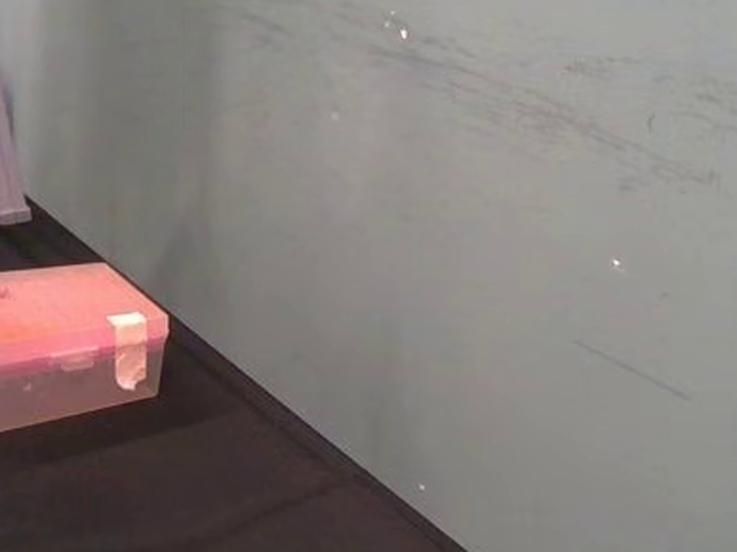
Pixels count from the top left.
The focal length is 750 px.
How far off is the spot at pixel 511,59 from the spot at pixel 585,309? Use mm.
246 mm

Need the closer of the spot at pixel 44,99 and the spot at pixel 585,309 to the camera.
the spot at pixel 585,309

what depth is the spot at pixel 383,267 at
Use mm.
877 mm or so.

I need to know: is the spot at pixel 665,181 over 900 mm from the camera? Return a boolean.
False

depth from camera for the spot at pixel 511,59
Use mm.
Approximately 730 mm.

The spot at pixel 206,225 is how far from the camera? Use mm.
The depth is 1109 mm.

